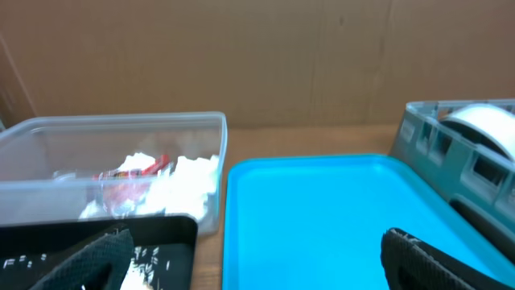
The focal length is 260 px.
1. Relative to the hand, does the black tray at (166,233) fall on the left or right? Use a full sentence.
The black tray lies to the gripper's left.
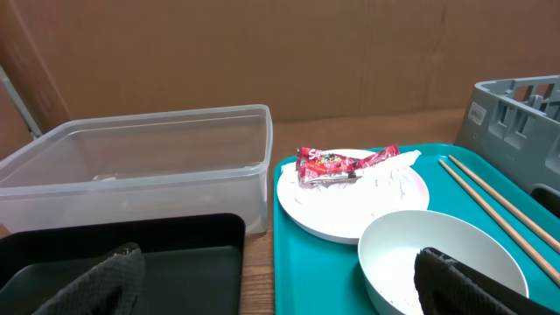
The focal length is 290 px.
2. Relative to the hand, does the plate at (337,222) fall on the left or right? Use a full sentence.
The plate at (337,222) lies to the gripper's right.
